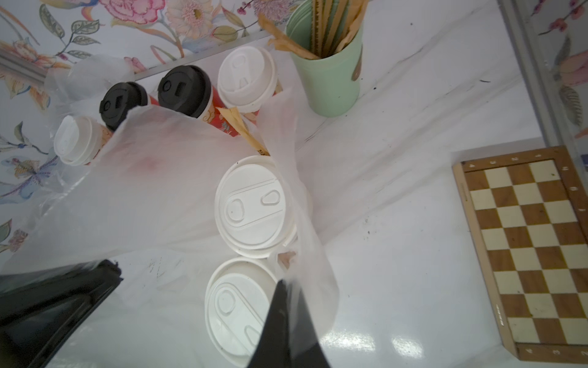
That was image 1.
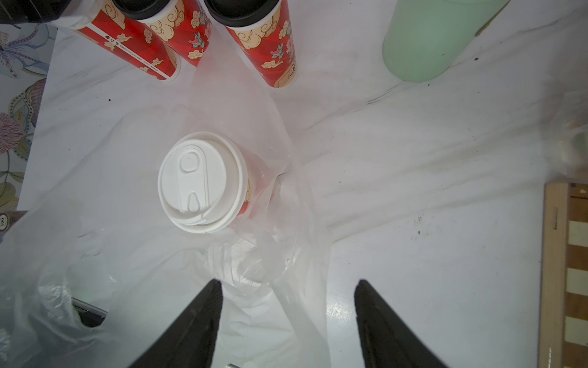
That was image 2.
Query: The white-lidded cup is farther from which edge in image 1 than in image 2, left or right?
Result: Right
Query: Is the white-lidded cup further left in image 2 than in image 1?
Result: No
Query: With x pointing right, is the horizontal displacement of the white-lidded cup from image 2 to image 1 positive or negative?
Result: Negative
